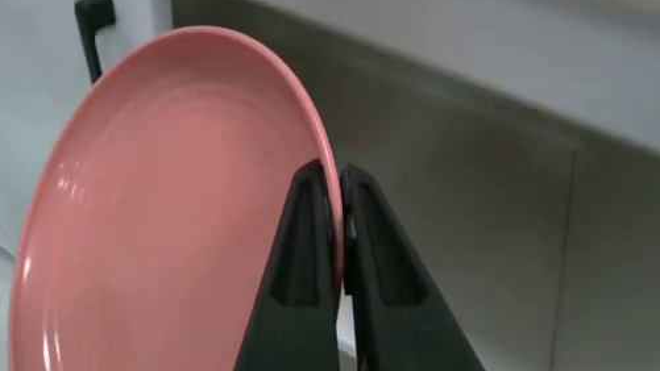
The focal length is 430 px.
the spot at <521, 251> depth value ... 510 millimetres
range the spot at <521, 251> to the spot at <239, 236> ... 447 millimetres
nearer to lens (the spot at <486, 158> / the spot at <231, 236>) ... The spot at <231, 236>
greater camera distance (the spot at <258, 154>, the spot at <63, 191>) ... The spot at <63, 191>
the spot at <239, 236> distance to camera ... 147 millimetres
